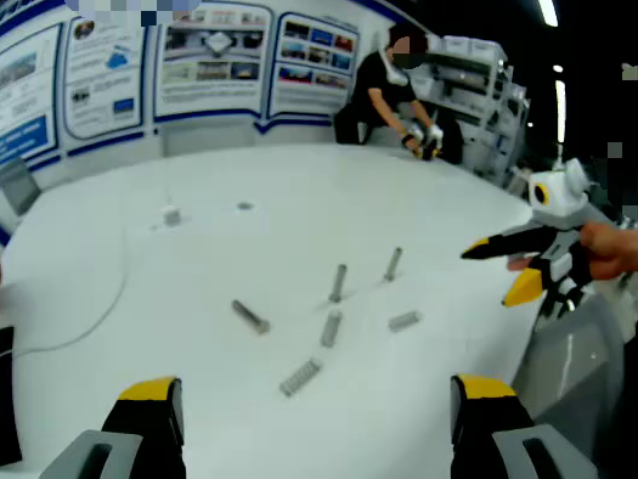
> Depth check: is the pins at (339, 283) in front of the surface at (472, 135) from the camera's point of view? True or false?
true
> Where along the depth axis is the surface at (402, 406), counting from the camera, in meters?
0.223 m
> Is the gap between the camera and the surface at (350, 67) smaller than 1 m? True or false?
false
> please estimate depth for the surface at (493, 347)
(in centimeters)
30.1 cm
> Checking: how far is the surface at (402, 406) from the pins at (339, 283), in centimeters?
17.4 cm
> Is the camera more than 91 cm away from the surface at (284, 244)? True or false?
false
